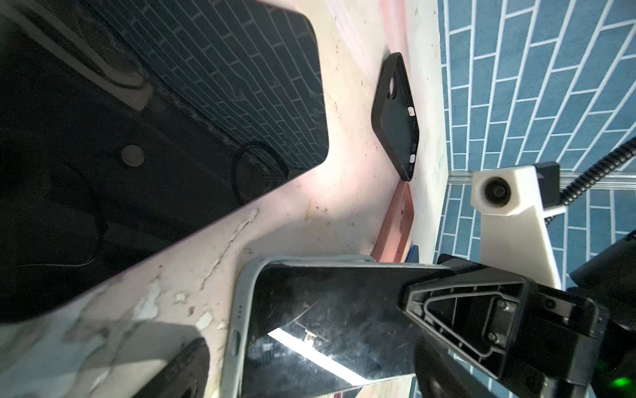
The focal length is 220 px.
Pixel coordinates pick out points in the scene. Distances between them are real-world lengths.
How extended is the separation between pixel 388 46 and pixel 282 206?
203 mm

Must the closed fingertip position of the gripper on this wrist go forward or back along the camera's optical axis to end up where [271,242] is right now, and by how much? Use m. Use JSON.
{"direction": "forward", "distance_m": 0.028}

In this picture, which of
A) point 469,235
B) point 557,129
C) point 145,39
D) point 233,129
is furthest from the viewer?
point 469,235

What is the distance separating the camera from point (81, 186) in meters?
0.061

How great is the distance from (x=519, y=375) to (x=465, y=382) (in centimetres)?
9.2

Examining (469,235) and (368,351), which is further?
(469,235)

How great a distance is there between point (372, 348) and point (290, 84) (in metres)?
0.140

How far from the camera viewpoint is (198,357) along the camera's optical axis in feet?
0.272

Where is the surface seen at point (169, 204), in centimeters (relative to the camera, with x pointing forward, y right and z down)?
(7.8, -4.9, -0.4)

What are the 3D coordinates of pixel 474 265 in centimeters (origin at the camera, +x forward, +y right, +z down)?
(14.9, 11.0, 3.0)

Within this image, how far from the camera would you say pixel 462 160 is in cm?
73.0

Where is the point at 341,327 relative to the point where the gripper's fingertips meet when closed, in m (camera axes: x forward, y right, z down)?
(0.024, 0.018, 0.004)

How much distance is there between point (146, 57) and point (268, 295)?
9.2 centimetres

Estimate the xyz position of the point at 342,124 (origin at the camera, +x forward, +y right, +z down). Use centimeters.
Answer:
(16.8, 2.5, -6.5)

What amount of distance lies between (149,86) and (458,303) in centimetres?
18.2

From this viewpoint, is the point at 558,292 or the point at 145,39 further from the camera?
the point at 558,292

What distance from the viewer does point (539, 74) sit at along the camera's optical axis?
0.440 meters

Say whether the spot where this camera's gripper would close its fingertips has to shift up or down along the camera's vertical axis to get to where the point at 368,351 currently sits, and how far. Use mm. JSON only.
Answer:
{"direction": "down", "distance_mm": 20}

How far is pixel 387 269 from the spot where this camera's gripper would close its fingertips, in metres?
0.060

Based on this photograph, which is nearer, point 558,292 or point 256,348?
point 256,348

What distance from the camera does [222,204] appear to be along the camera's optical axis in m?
0.094

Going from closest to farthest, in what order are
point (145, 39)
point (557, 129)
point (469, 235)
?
point (145, 39)
point (557, 129)
point (469, 235)

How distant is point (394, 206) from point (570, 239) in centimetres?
68.6

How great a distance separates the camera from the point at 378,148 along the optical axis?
232 millimetres

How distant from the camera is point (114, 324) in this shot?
0.233 ft

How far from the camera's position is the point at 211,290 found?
9.7cm

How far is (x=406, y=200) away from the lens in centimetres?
33.0
